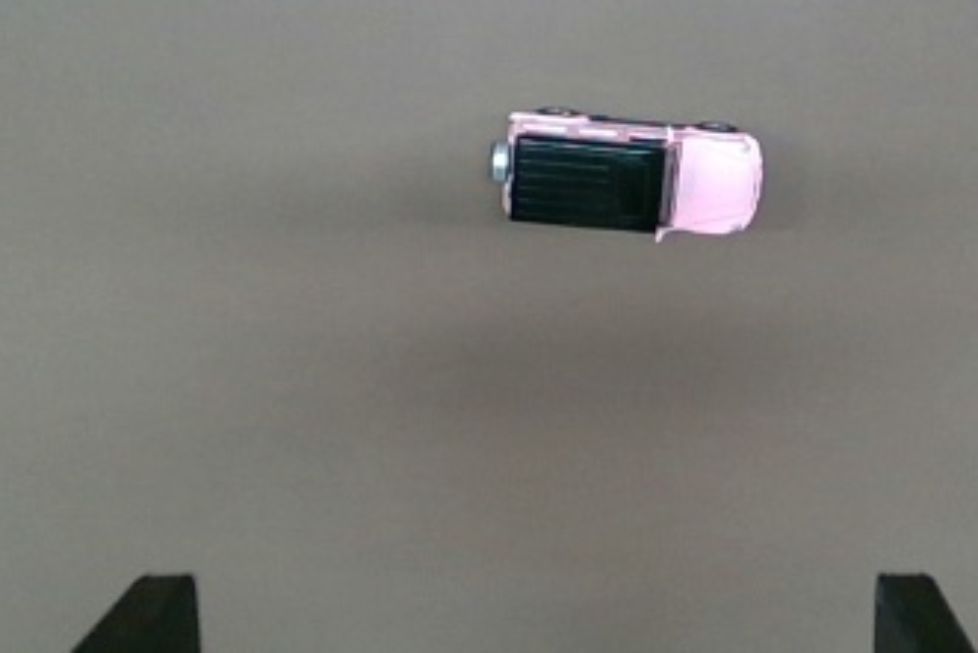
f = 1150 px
[request] Is the pointing axis of your fingers within 1 cm of the tiny pink jeep toy at <574, 166>?
[reply] No.
[request] In this picture, how far from the camera is the tiny pink jeep toy at <574, 166>? A rough figure will do.
[reply] 53 cm.
